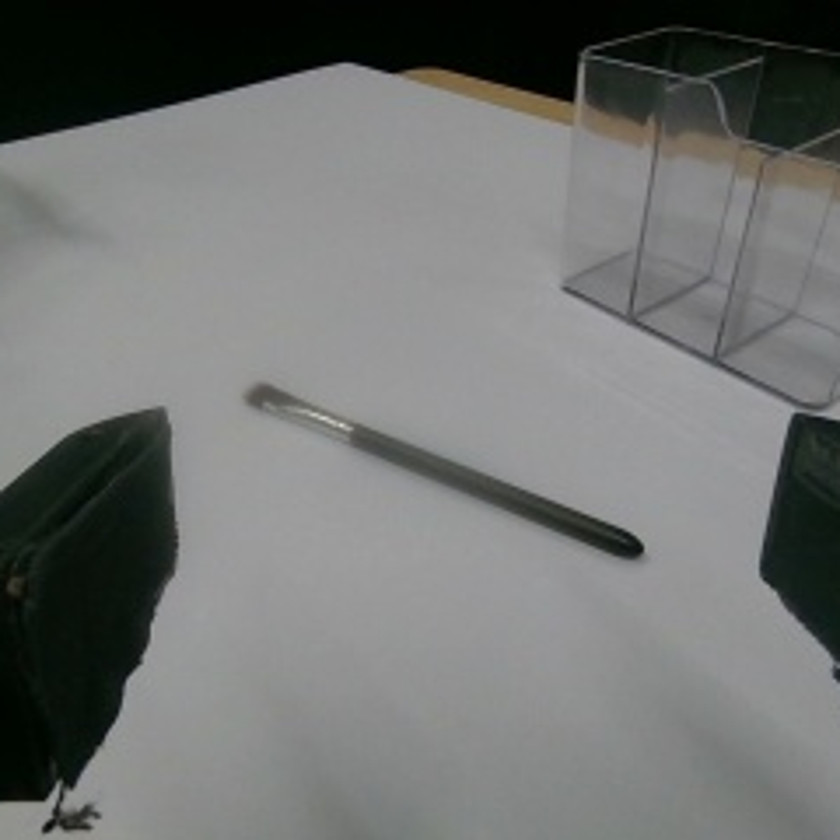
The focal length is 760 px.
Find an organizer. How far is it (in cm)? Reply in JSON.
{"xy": [775, 162], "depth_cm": 24.2}
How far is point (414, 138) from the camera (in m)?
0.522
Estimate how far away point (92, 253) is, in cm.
40.2
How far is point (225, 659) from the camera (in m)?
0.203
